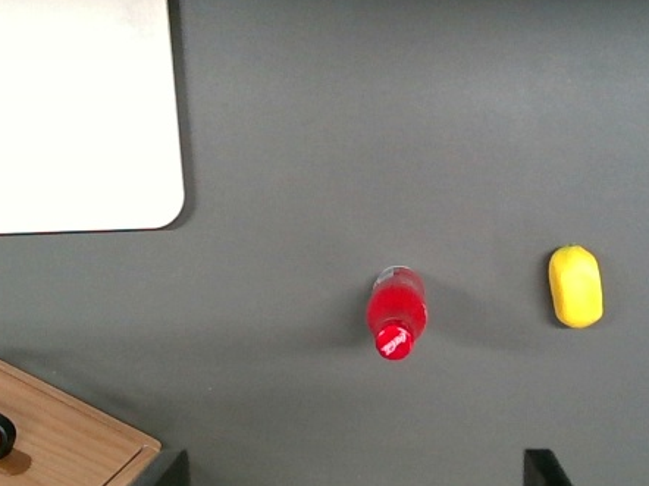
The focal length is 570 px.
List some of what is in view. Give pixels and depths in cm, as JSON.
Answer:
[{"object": "tray", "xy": [43, 90], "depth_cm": 60.9}, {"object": "bottle", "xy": [397, 312], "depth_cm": 43.1}, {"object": "ball", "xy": [573, 285], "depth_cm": 51.5}]

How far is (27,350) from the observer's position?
64.9 centimetres

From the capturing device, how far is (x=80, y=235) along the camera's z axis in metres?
0.62

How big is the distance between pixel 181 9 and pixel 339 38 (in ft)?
0.52

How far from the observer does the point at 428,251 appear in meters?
0.58

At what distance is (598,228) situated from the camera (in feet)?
1.80

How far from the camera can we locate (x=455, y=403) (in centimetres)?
59.0

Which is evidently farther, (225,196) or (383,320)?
(225,196)

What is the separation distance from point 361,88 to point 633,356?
39.5cm

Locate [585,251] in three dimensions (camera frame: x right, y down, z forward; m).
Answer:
(0.252, 0.008, 0.524)

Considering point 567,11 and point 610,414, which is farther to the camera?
point 610,414

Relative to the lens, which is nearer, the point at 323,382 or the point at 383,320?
the point at 383,320

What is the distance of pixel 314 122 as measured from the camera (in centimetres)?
57.7

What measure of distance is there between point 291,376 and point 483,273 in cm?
23.2

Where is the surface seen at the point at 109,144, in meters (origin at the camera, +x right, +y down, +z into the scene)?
(-0.217, -0.100, 0.606)

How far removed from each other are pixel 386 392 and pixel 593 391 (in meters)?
0.22

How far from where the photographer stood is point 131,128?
0.60 meters

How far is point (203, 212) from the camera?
603 millimetres
